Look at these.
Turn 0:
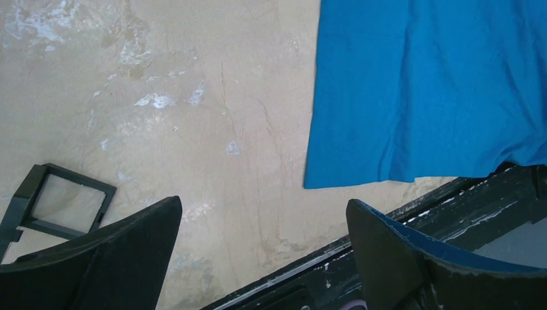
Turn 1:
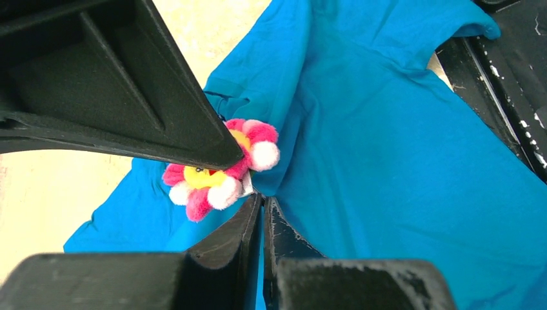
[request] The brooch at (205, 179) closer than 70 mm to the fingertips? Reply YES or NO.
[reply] YES
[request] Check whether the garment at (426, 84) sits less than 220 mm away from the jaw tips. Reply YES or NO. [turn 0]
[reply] NO
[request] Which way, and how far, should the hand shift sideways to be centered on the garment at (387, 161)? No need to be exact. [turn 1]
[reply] 94 mm right
